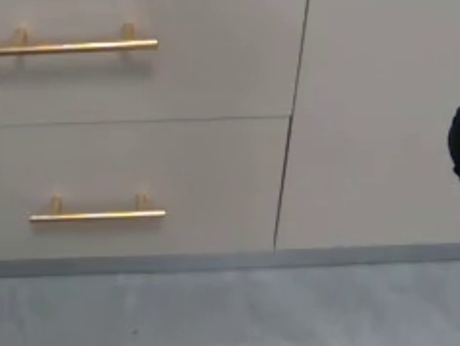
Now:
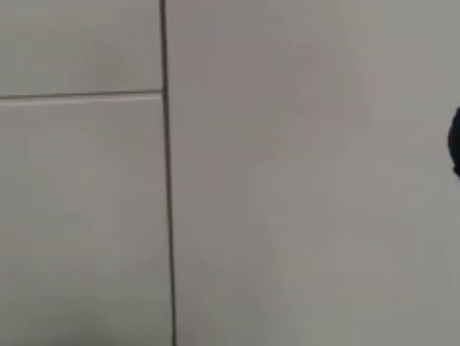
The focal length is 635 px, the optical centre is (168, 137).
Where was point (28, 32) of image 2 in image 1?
out of view
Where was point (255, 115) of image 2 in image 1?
out of view
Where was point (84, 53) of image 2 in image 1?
out of view
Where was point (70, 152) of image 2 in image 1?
out of view
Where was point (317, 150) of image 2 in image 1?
out of view
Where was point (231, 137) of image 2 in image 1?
out of view
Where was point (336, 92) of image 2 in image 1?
out of view
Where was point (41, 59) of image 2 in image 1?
out of view
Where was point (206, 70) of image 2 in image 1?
out of view
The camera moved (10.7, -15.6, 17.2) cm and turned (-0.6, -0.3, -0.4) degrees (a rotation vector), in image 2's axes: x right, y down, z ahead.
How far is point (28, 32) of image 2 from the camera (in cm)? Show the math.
Match in image 1: out of view, so can't triangulate
Estimated depth ≈ 24.6 cm
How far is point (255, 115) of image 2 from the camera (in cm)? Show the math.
Match in image 1: out of view, so can't triangulate
Estimated depth ≈ 28.3 cm
